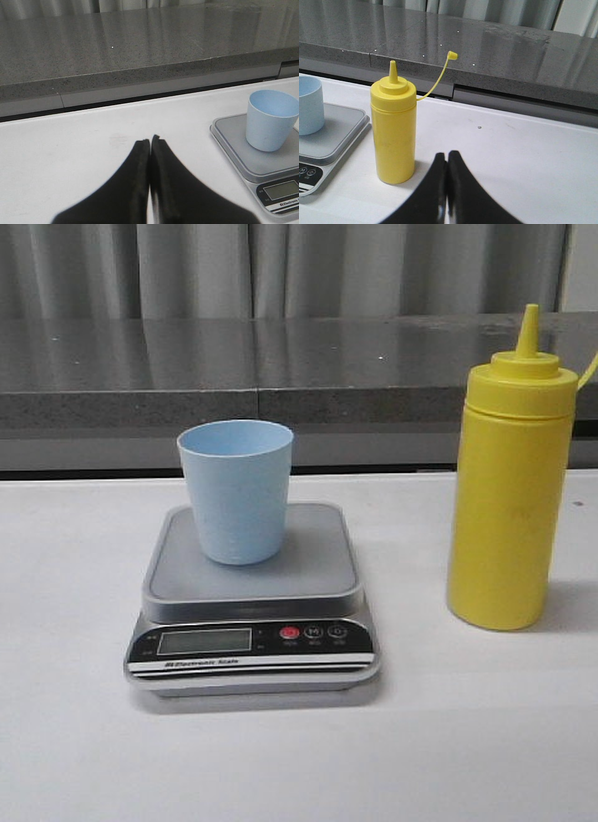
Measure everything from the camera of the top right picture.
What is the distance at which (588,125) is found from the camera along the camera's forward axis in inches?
22.87

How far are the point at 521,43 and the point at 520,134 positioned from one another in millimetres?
414

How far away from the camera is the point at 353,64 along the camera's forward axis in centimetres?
62.5

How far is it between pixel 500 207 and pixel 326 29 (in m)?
0.811

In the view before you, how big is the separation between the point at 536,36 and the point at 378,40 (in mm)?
600

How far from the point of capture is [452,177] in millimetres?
93

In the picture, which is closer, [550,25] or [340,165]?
[340,165]

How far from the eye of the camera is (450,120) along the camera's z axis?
0.545 metres

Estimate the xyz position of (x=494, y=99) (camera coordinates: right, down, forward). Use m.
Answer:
(0.124, -0.018, 0.599)

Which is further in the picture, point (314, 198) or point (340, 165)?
point (340, 165)

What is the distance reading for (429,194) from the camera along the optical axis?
0.077 meters

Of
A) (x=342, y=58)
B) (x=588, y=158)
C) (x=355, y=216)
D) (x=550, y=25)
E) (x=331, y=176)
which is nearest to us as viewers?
(x=355, y=216)

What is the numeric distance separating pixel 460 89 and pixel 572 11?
724 mm

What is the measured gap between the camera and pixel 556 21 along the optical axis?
1.024 meters

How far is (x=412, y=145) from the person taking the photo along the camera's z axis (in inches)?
14.10

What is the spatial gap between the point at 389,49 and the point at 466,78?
234mm

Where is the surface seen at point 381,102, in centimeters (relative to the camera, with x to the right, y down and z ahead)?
(-8.5, -0.6, 29.9)

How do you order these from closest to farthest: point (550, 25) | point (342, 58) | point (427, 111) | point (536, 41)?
point (427, 111) → point (342, 58) → point (536, 41) → point (550, 25)

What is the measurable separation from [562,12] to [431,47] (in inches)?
26.30

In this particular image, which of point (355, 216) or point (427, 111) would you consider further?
point (427, 111)

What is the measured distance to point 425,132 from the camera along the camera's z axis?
501mm

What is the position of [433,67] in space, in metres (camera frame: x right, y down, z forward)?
(-0.034, -0.099, 0.573)

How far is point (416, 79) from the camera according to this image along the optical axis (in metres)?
0.616
